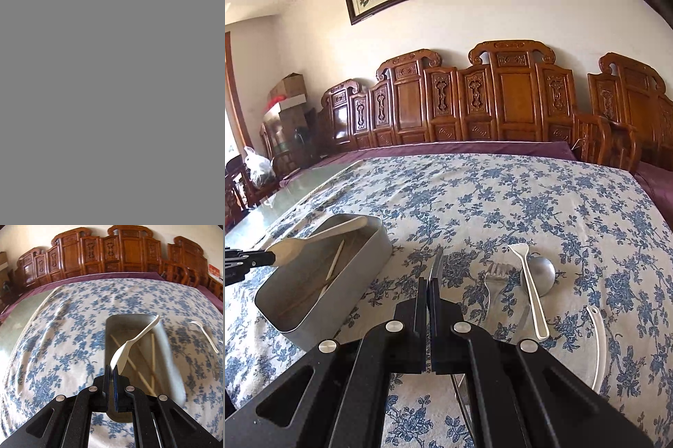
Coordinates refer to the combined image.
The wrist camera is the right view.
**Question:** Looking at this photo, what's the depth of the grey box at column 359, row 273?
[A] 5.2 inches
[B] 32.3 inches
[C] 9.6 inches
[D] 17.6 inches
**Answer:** C

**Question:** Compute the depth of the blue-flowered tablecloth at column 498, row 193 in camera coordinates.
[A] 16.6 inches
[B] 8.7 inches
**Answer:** A

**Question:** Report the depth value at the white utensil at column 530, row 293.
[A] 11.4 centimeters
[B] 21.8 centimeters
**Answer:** B

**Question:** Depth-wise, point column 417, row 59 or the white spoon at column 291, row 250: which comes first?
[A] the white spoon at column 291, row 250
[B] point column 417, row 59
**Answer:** A

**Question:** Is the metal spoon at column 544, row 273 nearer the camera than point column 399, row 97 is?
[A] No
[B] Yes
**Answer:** B

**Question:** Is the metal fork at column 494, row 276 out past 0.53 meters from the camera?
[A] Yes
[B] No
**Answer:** B

